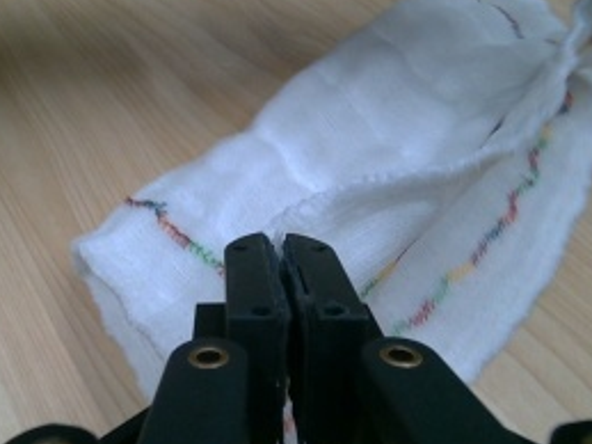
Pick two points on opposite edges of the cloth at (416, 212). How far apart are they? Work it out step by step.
Physical size ≈ 14.2 cm
Edges: (311, 68), (506, 336)
Size in pixels = √((506 - 311)² + (336 - 68)²) = 331 px
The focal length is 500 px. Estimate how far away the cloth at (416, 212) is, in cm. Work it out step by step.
Distance from the camera = focal length × physical size / size in pixels = 500 × 14.2 / 331 = 21.5 cm
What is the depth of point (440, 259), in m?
0.189
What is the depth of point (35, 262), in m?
0.184
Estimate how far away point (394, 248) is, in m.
0.178
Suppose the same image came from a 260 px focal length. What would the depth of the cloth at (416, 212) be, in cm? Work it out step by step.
Distance from the camera = focal length × physical size / size in pixels = 260 × 14.2 / 331 = 11.2 cm
